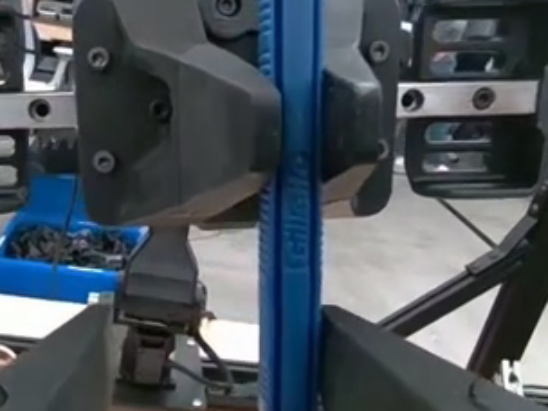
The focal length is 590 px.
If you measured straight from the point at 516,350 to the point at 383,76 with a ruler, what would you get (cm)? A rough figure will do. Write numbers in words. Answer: fifty-seven centimetres
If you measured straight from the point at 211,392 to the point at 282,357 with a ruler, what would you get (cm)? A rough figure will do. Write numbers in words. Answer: fifty-four centimetres
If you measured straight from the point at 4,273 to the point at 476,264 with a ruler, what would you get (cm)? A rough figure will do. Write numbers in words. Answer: one hundred sixty-nine centimetres
